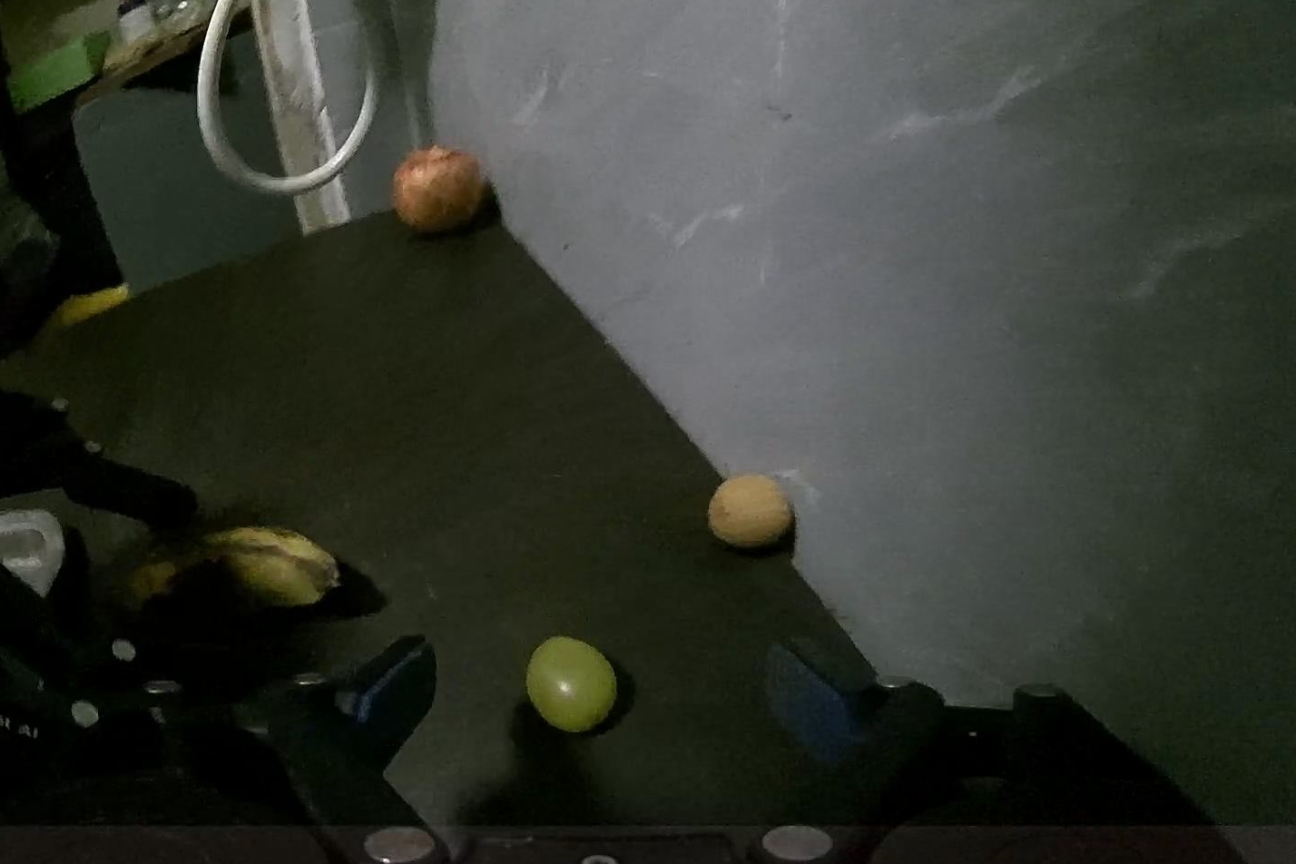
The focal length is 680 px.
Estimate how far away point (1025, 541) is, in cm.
13.7
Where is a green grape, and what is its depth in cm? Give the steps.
Pixel: (572, 684)
Opposite edges: (528, 664), (614, 707)
Span in pixels = sqrt((614 - 528)^2 + (707 - 664)^2) = 96 px
True span ≈ 2.7 cm
Distance from the camera = focal length * true span / span in pixels = 680 * 2.7 / 96 = 19.1 cm
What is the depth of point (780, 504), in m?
0.227
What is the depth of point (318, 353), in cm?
34.1
